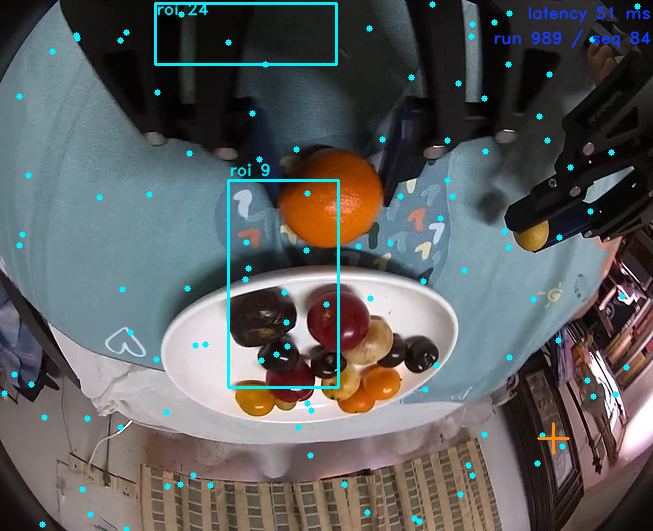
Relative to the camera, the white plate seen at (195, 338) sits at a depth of 16.5 centimetres.
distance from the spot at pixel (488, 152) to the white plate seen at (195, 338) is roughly 24.0 centimetres
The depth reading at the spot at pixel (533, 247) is 11.2 centimetres.
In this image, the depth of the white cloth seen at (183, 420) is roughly 30.7 centimetres.
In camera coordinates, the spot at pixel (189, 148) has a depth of 9.7 centimetres.
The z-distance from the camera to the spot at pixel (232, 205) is 12.2 centimetres.
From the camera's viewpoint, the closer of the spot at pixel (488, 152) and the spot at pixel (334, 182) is the spot at pixel (334, 182).
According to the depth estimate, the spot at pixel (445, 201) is 14.1 centimetres from the camera.
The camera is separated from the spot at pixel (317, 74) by 8.8 centimetres.
